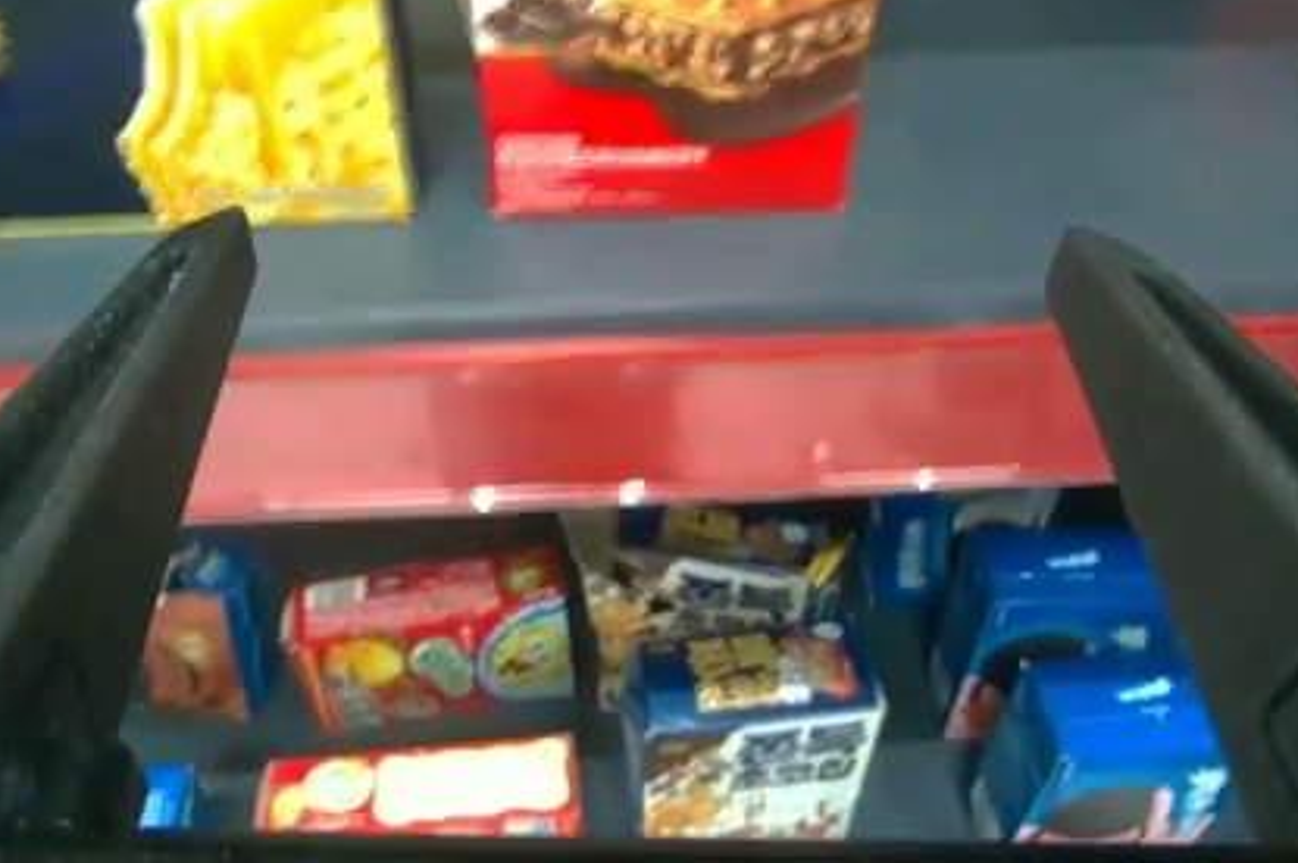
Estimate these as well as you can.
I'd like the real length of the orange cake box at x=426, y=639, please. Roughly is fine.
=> 6 in
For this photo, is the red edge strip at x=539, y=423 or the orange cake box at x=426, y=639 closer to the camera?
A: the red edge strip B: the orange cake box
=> A
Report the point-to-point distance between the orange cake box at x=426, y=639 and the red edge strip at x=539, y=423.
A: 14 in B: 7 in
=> A
